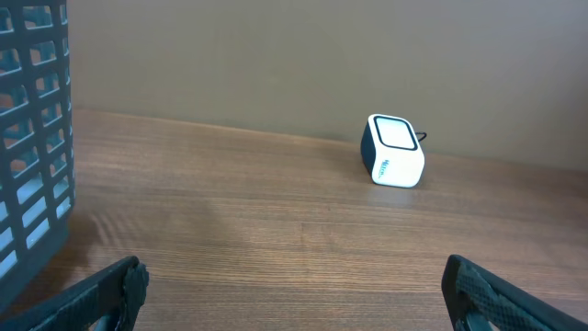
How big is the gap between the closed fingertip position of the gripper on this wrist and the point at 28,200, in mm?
231

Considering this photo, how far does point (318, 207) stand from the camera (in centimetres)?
42.9

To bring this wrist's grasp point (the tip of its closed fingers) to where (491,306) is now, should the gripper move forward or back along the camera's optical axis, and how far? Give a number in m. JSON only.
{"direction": "back", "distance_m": 0.023}

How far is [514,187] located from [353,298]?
0.51 metres

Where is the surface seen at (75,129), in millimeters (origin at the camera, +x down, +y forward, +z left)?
(-63, 500, 370)

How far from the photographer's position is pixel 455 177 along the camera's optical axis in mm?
599

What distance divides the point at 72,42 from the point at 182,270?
1.591 feet

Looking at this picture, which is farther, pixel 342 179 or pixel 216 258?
pixel 342 179

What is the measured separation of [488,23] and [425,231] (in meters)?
0.44

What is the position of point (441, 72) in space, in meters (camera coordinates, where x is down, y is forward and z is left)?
(-0.195, 0.614, -0.305)

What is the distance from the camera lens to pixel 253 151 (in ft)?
1.78

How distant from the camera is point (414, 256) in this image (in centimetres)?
37.6

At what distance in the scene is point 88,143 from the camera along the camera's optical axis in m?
0.47

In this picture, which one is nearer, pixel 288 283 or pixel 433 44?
pixel 288 283

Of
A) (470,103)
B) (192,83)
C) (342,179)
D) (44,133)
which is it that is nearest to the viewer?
(44,133)

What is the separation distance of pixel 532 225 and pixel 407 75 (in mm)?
350

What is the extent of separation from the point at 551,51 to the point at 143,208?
32.12 inches

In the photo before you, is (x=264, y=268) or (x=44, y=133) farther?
(x=264, y=268)

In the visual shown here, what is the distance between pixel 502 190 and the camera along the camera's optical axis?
0.58 metres

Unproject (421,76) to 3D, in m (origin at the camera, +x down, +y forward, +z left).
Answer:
(-0.186, 0.615, -0.263)

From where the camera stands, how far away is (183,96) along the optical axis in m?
0.59

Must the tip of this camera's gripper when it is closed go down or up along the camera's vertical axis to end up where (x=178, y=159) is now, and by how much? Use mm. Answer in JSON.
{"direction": "up", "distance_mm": 45}

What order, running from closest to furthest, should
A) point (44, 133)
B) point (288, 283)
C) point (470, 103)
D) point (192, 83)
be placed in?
point (44, 133)
point (288, 283)
point (192, 83)
point (470, 103)

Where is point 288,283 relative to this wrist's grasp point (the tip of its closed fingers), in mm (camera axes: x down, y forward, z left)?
(87, 210, 5)

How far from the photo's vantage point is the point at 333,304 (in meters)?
0.29

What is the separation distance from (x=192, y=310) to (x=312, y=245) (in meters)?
0.15

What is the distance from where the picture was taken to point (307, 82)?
602 millimetres
